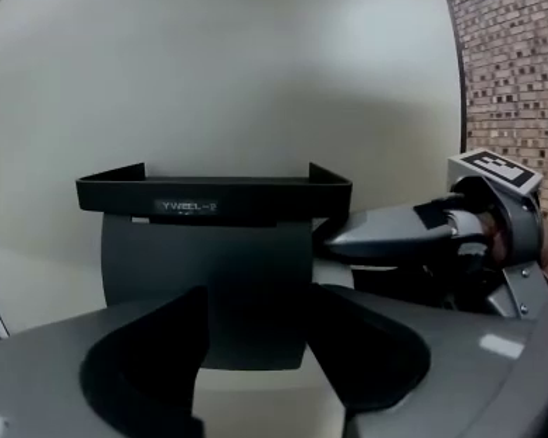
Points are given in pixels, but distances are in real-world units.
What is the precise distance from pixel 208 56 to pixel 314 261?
0.700 ft

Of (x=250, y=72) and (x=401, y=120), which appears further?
(x=401, y=120)

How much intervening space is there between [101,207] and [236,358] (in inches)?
4.75

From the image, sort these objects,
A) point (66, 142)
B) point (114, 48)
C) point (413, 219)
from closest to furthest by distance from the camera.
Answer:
point (413, 219) → point (114, 48) → point (66, 142)

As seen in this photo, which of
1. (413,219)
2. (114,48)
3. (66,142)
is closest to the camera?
(413,219)

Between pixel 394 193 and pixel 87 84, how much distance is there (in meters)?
0.383

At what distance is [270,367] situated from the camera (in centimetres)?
11.9

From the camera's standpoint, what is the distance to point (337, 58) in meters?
0.184

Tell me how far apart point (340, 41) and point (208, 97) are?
0.515ft

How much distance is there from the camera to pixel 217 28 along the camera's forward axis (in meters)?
0.162

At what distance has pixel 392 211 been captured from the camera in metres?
0.120

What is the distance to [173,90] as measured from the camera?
17.6 centimetres

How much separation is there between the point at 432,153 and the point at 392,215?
0.610ft

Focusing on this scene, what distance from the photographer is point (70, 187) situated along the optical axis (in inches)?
7.53

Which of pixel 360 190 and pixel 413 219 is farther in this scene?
pixel 360 190

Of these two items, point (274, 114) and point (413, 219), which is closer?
point (413, 219)

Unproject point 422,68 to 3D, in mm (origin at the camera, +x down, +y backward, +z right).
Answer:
(-178, -195, 189)

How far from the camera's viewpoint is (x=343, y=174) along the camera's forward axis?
0.220m

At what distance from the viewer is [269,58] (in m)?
0.177

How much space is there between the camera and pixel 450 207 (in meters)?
0.108

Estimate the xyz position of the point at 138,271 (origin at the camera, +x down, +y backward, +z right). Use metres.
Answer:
(0.035, -0.115, -0.082)

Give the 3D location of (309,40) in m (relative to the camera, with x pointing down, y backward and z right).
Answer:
(-0.186, -0.175, 0.042)

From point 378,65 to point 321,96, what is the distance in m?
0.084
